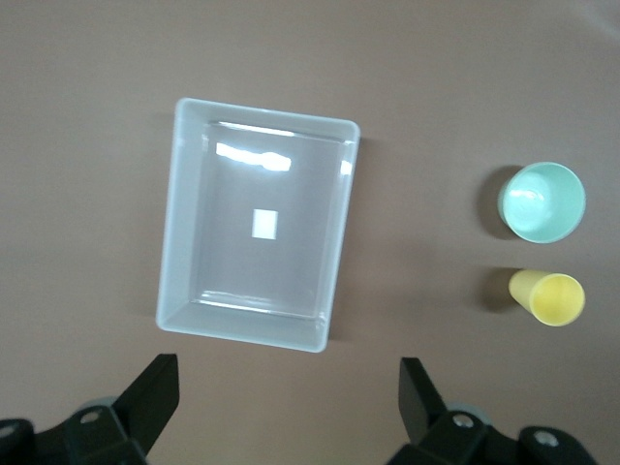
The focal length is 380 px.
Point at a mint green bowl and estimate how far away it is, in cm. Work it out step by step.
Position in the image: (541, 202)
Endpoints: (517, 173), (570, 232)
Size in pixels = √((570 - 517)² + (232 - 173)²) = 79 px
Actual size ≈ 11.9 cm
Depth = focal length · actual size / size in pixels = 380 · 11.9 / 79 = 57.2 cm
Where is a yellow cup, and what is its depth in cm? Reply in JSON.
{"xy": [552, 295], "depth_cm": 58.0}
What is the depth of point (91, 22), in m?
0.58
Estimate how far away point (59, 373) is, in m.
0.65
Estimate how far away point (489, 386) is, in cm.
64.0
